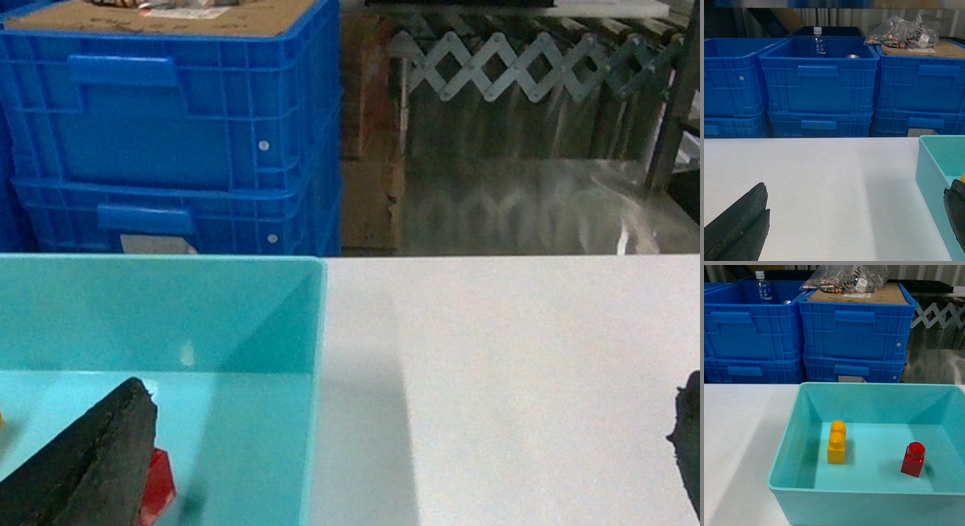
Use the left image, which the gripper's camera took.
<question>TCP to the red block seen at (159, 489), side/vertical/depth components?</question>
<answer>Roughly 4.9 inches to the left, 9.2 inches down and 6.5 inches forward.</answer>
